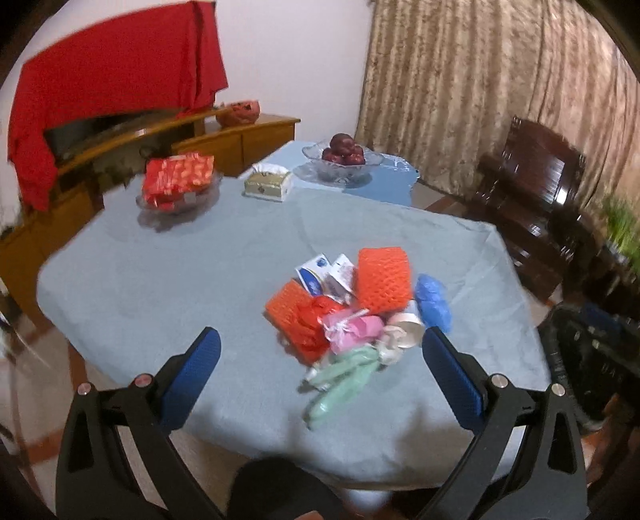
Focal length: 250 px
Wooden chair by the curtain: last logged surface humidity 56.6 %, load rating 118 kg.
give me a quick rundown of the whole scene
A table with a pale blue cover sits in a living space, with a pile of crumpled packaging, foam netting and plastic in the middle. Behind it are a glass bowl of dark red fruit, a wooden cabinet, a red cloth draped over something, a patterned curtain and a dark wooden chair. Two dark gripper fingers with blue pads reach in from the bottom.
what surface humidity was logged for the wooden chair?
56.6 %
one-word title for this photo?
Clutter
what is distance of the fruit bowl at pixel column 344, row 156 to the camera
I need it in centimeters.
73.6 centimetres
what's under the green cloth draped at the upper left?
That cloth is red, not green, and what's under it is mostly hidden.
